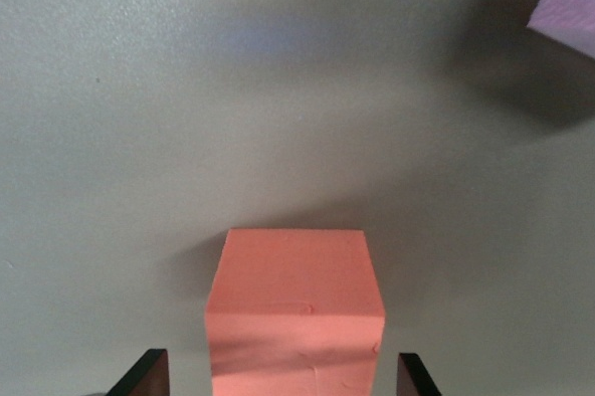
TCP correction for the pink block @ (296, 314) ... Right 0.007 m, up 0.035 m.
